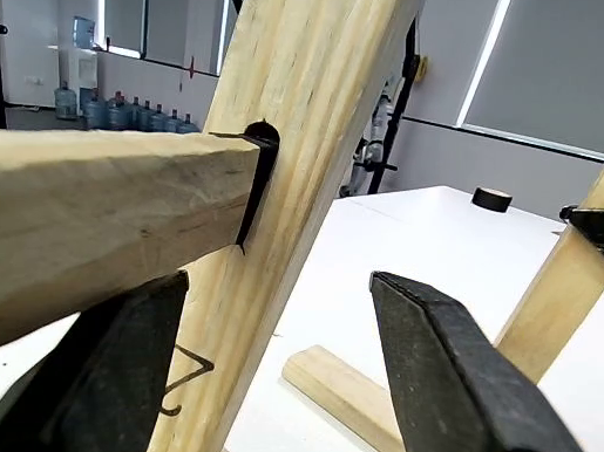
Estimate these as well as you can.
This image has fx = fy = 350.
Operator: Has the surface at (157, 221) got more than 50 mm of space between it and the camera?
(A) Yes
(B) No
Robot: A
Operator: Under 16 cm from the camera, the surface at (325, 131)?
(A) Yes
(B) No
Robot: A
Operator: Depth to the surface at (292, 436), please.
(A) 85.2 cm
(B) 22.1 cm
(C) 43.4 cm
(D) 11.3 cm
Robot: B
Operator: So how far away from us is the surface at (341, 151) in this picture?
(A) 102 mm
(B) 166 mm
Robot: A
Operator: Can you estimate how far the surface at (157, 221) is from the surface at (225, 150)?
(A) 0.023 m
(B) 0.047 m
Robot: A
